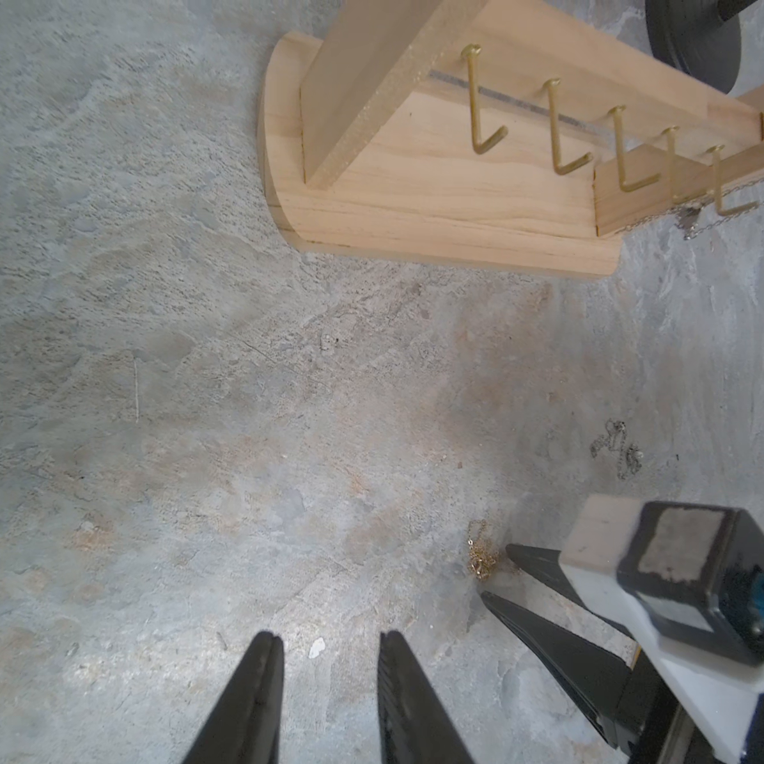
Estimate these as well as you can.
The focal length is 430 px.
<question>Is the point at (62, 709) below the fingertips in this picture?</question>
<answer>yes</answer>
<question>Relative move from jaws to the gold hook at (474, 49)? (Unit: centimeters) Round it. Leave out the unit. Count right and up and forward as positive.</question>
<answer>5, 12, 11</answer>
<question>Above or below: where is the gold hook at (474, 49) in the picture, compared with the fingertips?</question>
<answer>above</answer>
